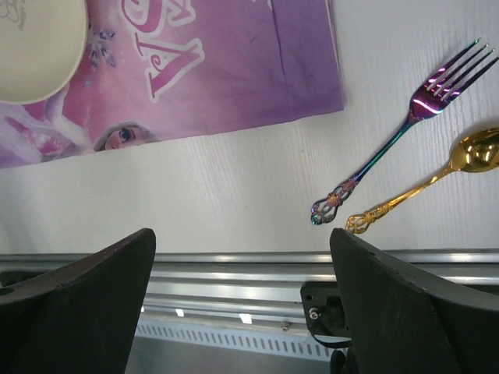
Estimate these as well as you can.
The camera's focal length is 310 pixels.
Query: Gripper's trailing side when heading for the gold spoon @ [475, 155], camera view: right or left?
Result: left
Query: From the middle of the image, which direction, right or left, should a sideways sweep go so that it meets the fork @ [442, 87] on its way to the border?
Result: right
Query: Taking the top-left corner as the origin, which would have the maximum y pixel coordinate, the fork @ [442, 87] or the gold spoon @ [475, 155]?
Result: the gold spoon
Query: Which word, right or left, makes 'the gold spoon @ [475, 155] is not to the ___ of the gripper' false from the camera's view?
Result: right
